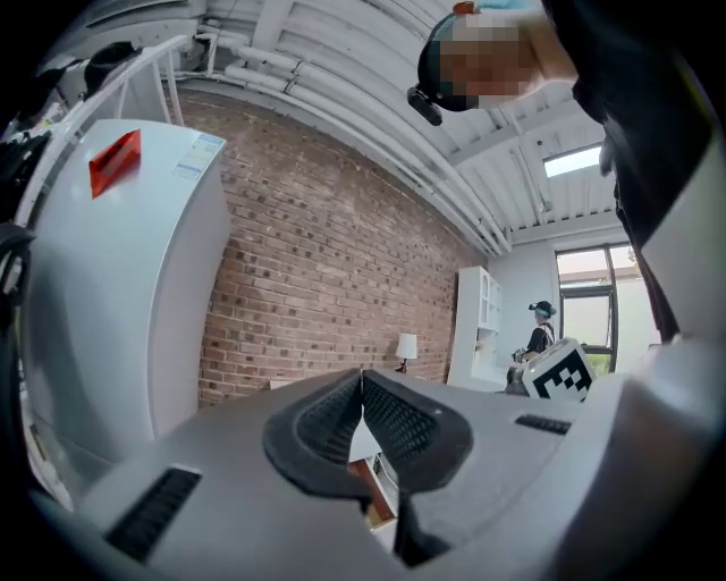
1. In this image, which is closer: pixel <396, 316> or pixel <279, 276>?
Pixel <279, 276>, it seems.
2. Give me the range from the camera to pixel <516, 327>.
Maybe 2.10m.
3. Kindly provide the distance between pixel <315, 224> and pixel <366, 299>.
It's about 0.61m.
